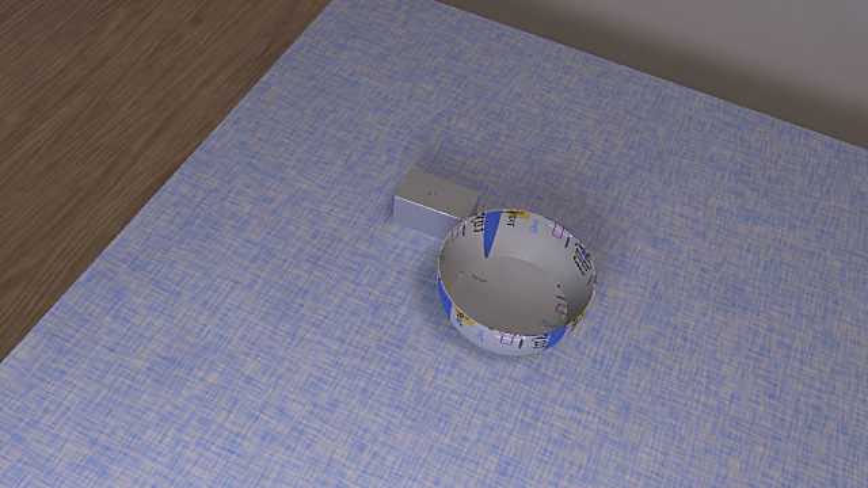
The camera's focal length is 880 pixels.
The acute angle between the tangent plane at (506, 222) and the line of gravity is 6°.
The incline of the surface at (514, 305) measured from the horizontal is 0°.
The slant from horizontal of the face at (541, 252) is 66°.
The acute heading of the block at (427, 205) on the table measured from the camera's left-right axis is 21°.
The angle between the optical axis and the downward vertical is 39°.
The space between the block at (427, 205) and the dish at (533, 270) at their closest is 10 mm.
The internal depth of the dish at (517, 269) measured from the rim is 48 mm.
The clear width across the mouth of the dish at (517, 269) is 127 mm.
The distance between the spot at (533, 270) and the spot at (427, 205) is 110 mm.
